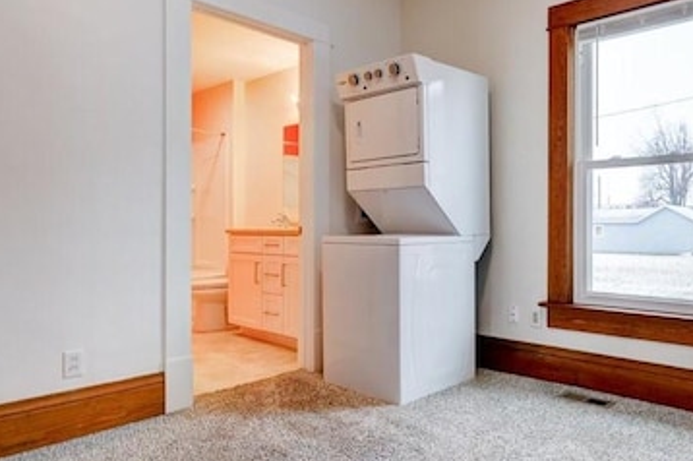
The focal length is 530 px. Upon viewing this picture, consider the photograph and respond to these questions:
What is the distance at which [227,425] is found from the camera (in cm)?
255

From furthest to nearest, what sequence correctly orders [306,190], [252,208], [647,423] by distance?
[252,208]
[306,190]
[647,423]

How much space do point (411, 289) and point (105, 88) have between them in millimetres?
1660

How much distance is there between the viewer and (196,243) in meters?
6.46

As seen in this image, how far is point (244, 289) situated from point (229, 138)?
2022mm

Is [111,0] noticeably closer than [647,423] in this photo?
No

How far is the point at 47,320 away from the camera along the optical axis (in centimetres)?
247

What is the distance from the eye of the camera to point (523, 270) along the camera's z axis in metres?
3.04

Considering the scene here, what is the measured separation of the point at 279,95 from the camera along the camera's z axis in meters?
5.41

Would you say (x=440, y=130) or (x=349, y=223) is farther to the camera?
(x=349, y=223)

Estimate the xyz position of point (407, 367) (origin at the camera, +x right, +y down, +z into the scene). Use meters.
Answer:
(0.33, 0.69, 2.69)

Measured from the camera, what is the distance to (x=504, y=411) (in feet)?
8.08

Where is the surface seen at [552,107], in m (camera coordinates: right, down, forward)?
(1.18, -0.70, 2.86)

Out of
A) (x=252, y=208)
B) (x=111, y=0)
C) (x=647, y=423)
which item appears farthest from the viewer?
(x=252, y=208)

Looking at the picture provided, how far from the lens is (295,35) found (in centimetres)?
326

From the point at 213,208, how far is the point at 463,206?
3852 millimetres

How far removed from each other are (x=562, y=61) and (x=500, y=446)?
206cm

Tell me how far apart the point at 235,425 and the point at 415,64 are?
1.95 m

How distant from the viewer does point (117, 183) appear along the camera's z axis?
8.63 feet

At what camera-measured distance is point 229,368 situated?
12.0 ft

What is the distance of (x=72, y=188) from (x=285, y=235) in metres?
1.79

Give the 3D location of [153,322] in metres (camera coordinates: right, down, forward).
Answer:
(-0.86, 0.43, 2.74)

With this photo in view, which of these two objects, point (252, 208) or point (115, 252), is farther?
point (252, 208)
